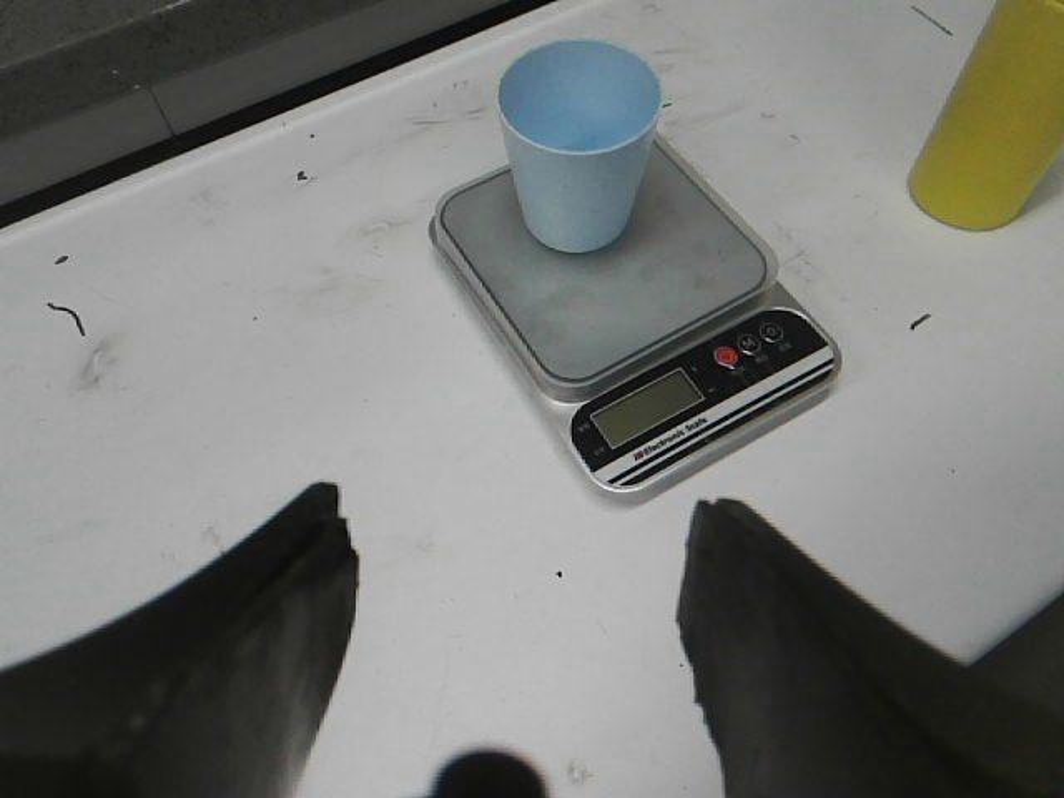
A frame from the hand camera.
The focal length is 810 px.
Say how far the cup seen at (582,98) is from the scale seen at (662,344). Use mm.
127 millimetres

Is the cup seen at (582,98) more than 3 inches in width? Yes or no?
no

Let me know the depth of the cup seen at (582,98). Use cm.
40.2 centimetres

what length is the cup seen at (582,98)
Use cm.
10.0 centimetres

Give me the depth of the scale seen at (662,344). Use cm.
39.9 centimetres

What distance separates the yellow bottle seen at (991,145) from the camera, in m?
0.431 metres

